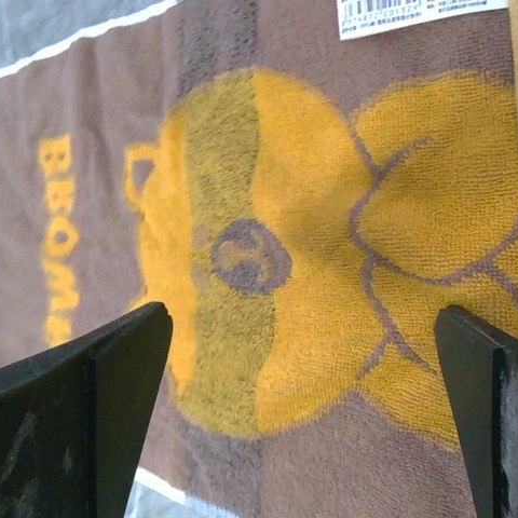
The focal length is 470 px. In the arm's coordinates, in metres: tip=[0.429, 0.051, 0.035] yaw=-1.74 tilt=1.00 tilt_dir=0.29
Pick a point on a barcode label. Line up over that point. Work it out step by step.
Barcode label: at (358, 26)
Where the gripper would land: (351, 306)
Offset right in the picture ~ 0.004 m
Offset up in the picture ~ 0.101 m
Picture right, in the arm's axes = (cos(yaw), sin(yaw)) = (cos(-1.74), sin(-1.74)) = (-0.168, -0.986)
Picture up, in the arm's axes = (-sin(yaw), cos(yaw)) = (0.986, -0.168)
Move = offset right * picture right + offset up * picture up = 0.004 * (-0.168, -0.986) + 0.101 * (0.986, -0.168) = (0.099, -0.021) m
Target = tip + move = (0.429, 0.051) + (0.099, -0.021) = (0.528, 0.030) m
Distance to move = sqrt(0.099**2 + (-0.021)**2) = 0.101 m
Already lined up (within 0.02 m)? 0.101 >= 0.02, so no
